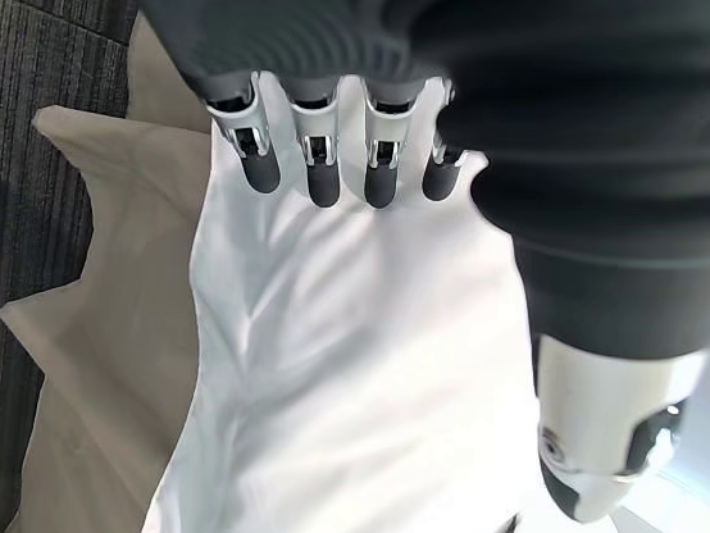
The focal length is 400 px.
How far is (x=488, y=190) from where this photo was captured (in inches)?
2.53

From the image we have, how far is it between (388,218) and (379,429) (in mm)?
106

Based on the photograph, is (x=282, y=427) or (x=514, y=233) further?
(x=282, y=427)

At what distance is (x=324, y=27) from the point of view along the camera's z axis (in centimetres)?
6.5

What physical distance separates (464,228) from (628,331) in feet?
0.458

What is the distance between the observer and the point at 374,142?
0.514 ft

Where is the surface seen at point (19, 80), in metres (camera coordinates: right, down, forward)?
(-0.458, -0.255, 0.591)

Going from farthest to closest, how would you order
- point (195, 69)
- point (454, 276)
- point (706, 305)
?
point (454, 276)
point (195, 69)
point (706, 305)

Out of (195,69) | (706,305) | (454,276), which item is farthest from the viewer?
(454,276)

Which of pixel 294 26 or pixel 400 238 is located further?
pixel 400 238

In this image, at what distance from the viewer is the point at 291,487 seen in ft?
0.644

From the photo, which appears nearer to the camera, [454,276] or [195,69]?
[195,69]

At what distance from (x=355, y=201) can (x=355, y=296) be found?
47mm

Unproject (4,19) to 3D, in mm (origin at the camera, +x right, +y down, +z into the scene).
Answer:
(-460, -324, 566)

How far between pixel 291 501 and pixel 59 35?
70.8 cm

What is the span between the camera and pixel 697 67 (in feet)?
0.133

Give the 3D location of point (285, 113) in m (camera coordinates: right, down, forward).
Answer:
(-0.033, -0.074, 0.201)

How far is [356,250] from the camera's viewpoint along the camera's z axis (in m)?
0.197

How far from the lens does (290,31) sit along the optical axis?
0.068 meters

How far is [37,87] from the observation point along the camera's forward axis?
0.604 metres

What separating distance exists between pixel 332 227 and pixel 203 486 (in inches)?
5.72

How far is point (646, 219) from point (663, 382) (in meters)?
0.029

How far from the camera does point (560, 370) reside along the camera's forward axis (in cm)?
6.9
